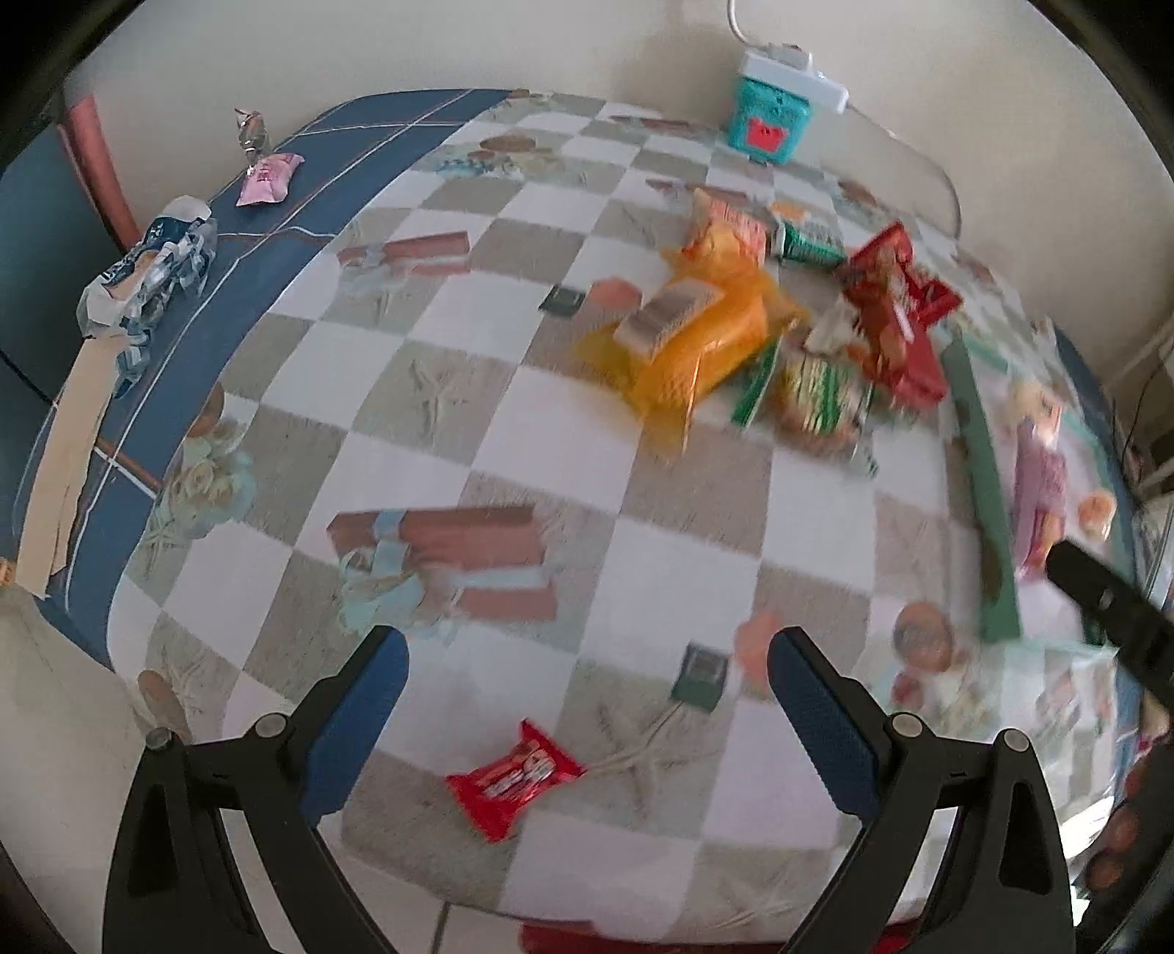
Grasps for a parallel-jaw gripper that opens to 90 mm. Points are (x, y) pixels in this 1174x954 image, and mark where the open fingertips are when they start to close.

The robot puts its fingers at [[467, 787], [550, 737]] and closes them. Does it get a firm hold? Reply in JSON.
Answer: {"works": false, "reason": "too_narrow"}

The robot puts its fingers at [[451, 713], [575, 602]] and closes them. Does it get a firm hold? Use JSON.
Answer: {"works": false, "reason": "misses"}

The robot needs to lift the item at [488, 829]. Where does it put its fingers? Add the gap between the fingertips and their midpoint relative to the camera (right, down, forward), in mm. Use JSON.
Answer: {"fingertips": [[474, 730], [554, 818]], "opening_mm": 46, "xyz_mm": [-26, 100, 144]}

